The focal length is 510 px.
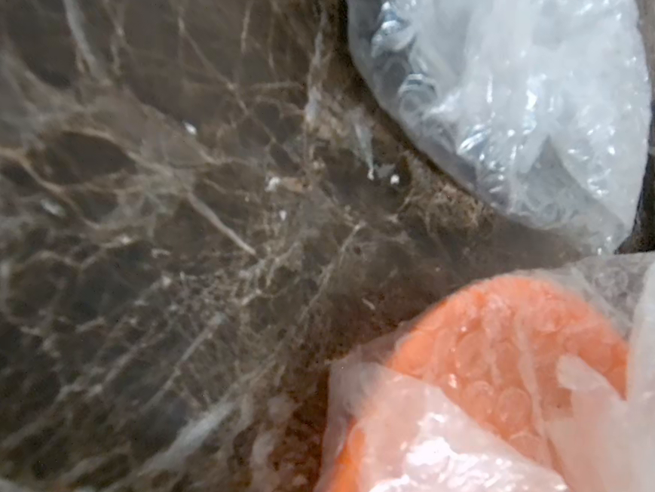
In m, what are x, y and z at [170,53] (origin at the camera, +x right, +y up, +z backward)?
(-0.029, 0.033, -0.098)

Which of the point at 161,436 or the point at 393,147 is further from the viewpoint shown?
the point at 393,147

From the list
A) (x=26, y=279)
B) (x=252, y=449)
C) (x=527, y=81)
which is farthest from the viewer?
(x=527, y=81)

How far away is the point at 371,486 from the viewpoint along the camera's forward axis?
0.304ft

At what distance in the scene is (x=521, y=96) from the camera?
0.128 meters

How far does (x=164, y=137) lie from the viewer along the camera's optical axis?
95 mm

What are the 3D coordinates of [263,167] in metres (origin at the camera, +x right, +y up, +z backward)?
(-0.014, 0.015, -0.110)

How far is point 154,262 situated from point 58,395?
2.6 cm

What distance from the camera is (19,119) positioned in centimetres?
7.9

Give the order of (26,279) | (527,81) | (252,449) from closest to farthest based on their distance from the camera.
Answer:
1. (26,279)
2. (252,449)
3. (527,81)

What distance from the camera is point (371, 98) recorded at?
13.5cm

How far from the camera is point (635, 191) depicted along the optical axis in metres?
0.172

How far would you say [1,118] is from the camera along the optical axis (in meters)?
0.078

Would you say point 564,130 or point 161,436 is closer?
point 161,436

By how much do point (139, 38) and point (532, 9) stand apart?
94mm

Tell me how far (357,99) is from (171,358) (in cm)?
7.5

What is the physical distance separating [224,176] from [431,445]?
0.216 ft

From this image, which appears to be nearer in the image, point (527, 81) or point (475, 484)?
point (475, 484)

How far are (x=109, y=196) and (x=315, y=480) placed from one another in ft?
0.231

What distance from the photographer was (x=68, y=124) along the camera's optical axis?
8.4 cm

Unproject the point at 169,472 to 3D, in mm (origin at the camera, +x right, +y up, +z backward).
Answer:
(-29, -39, -87)

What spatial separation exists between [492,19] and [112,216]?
0.091 m

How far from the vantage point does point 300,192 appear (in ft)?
0.379
